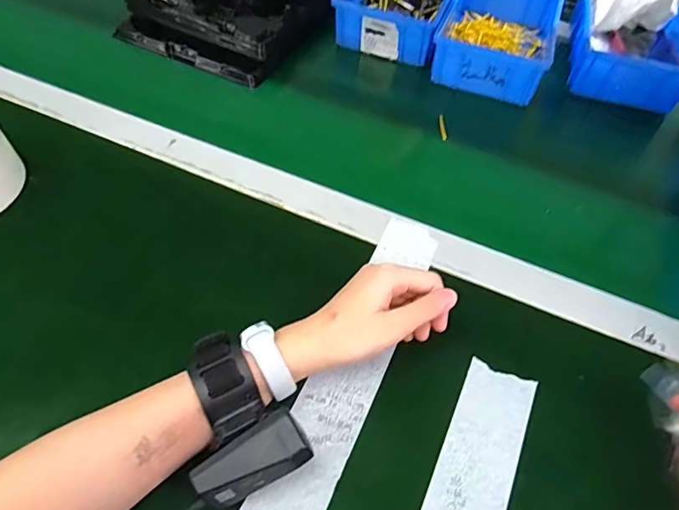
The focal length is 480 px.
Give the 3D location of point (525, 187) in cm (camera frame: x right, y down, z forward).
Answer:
(28.1, -10.2, 71.2)

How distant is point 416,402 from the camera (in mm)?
362

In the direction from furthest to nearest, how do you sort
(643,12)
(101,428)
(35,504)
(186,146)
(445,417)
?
(643,12)
(186,146)
(445,417)
(101,428)
(35,504)

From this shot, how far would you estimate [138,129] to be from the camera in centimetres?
51.5

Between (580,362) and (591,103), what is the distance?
1.209ft

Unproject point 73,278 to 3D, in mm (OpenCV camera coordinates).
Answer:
(-218, 19, 400)

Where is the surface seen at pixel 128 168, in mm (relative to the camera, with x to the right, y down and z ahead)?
(-187, -77, 427)

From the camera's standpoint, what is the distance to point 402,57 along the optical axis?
23.97 inches

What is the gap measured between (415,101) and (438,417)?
46.1 centimetres

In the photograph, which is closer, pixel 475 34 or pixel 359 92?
pixel 475 34

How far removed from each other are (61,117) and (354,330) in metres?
0.43

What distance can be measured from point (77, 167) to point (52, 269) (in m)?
0.10

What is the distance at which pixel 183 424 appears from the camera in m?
0.30

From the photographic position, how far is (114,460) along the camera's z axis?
288 millimetres

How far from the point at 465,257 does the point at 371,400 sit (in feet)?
0.53

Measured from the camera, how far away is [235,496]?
30.5cm

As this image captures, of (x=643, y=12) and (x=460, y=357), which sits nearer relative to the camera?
(x=460, y=357)

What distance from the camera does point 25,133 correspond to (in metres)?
0.48

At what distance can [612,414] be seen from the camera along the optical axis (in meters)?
0.36

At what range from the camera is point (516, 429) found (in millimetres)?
355

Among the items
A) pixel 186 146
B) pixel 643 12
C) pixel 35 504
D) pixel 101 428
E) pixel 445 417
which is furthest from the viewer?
pixel 643 12

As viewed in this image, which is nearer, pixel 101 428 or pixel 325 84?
pixel 101 428

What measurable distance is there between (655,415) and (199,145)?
1.580 ft
